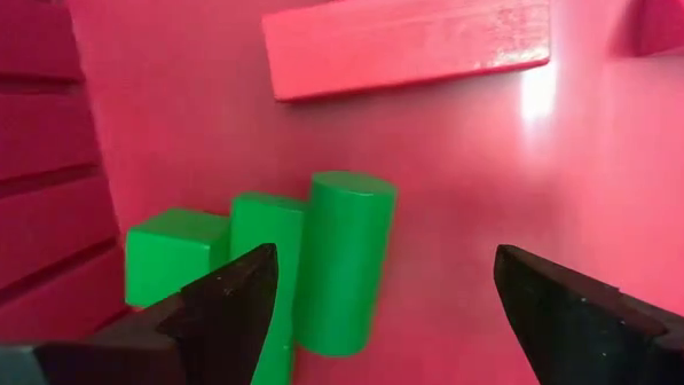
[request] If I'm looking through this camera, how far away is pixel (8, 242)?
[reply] It's roughly 4.8 in from the lens.
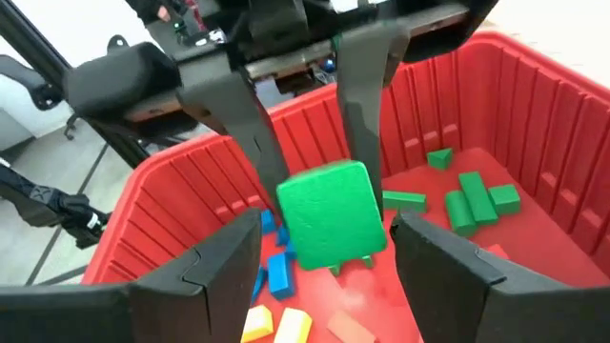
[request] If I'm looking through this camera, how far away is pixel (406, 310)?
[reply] It's roughly 15.4 in from the lens.
